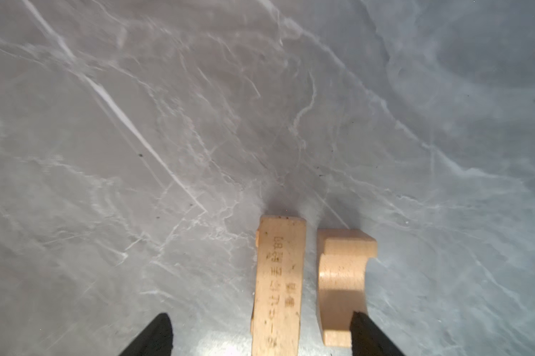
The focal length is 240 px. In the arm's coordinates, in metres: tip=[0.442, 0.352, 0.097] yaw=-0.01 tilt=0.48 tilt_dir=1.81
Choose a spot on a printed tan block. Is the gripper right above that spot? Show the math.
Printed tan block: pixel (276, 296)
Spot straight below the gripper: (266, 289)
Gap right in the picture ~ 0.005 m
Gap up in the picture ~ -0.003 m
Picture right, in the arm's axes = (cos(yaw), sin(yaw)) = (cos(-0.01), sin(-0.01)) = (1.000, -0.010)
Picture up, in the arm's axes = (-sin(yaw), cos(yaw)) = (0.010, 1.000)
Move = gap right * picture right + gap up * picture up = 0.005 * (1.000, -0.010) + (-0.003) * (0.010, 1.000) = (0.005, -0.003) m
New position = tip + move = (0.442, 0.352) + (0.005, -0.003) = (0.447, 0.349) m
Distance to move = sqrt(0.005**2 + (-0.003)**2) = 0.006 m
Lined up (within 0.02 m)? 0.006 < 0.02, so yes
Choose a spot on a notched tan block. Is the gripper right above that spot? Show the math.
Notched tan block: pixel (341, 284)
Spot straight below the gripper: (266, 289)
Gap right in the picture ~ 0.046 m
Gap up in the picture ~ -0.009 m (measured parallel to the ground, though from here the point appears above the landing spot)
Picture right, in the arm's axes = (cos(yaw), sin(yaw)) = (cos(-0.01), sin(-0.01)) = (1.000, -0.010)
Picture up, in the arm's axes = (-sin(yaw), cos(yaw)) = (0.010, 1.000)
Move = gap right * picture right + gap up * picture up = 0.046 * (1.000, -0.010) + (-0.009) * (0.010, 1.000) = (0.046, -0.009) m
New position = tip + move = (0.442, 0.352) + (0.046, -0.009) = (0.488, 0.343) m
Distance to move = sqrt(0.046**2 + (-0.009)**2) = 0.047 m
Lined up (within 0.02 m)? 0.047 >= 0.02, so no
